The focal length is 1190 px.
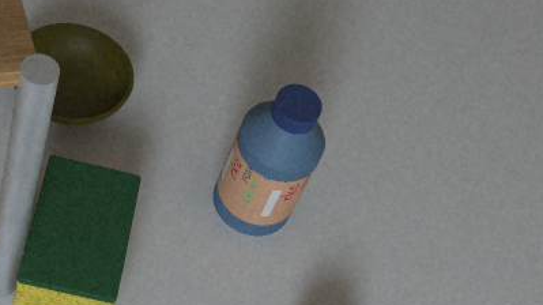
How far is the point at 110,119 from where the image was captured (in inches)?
33.37

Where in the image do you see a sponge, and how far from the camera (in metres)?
[78, 241], 0.740 metres

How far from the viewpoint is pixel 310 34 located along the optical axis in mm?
945

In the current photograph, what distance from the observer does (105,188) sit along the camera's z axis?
76.7 cm

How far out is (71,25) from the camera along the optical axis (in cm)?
85.4

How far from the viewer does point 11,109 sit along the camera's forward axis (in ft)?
2.721
